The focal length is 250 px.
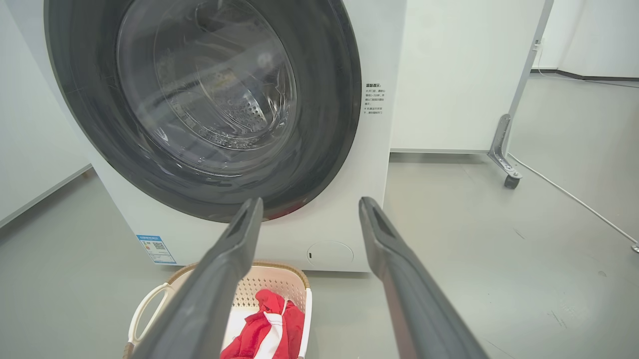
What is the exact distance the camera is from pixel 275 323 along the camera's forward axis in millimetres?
408

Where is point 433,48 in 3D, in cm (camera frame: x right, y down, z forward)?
(38.1, -50.4, 82.1)

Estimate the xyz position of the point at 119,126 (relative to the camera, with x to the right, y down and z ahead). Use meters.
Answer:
(-0.358, -0.126, 0.428)

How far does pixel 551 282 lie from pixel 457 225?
0.268m

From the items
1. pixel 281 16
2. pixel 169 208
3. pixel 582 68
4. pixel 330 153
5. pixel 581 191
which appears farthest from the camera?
pixel 582 68

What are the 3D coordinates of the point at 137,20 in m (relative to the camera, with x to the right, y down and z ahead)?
(-0.270, -0.262, 0.349)

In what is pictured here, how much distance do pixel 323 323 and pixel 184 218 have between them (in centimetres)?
38.6

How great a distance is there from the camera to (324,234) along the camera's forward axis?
548 millimetres

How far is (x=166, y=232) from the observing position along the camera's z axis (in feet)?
1.880

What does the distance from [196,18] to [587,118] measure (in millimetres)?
2195

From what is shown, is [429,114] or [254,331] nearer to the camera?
[254,331]

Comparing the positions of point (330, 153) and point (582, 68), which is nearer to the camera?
point (330, 153)

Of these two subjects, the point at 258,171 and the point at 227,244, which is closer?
the point at 227,244

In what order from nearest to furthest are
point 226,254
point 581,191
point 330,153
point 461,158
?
point 226,254 < point 330,153 < point 581,191 < point 461,158

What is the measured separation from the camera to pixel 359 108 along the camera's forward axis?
37.2 cm

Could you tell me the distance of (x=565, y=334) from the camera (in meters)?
0.486

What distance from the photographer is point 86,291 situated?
0.638 meters

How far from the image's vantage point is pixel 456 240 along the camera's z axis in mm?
728

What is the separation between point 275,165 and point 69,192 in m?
1.292

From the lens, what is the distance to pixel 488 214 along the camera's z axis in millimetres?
821

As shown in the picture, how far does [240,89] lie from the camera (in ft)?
1.404

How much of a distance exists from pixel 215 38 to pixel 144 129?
0.211m

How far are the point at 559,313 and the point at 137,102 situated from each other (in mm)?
964
